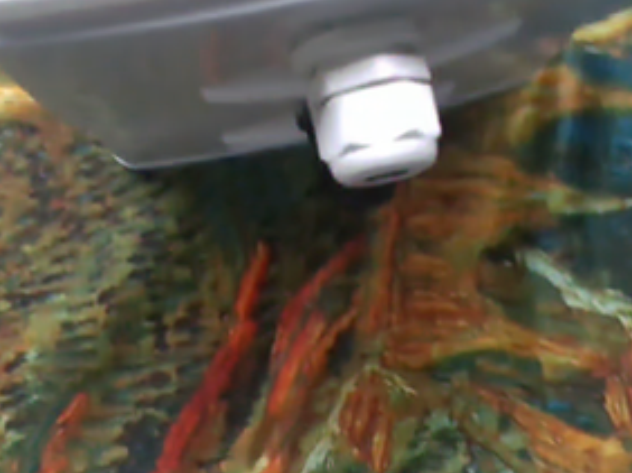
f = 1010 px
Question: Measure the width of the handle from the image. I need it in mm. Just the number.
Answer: 28

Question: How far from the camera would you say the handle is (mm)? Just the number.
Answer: 225

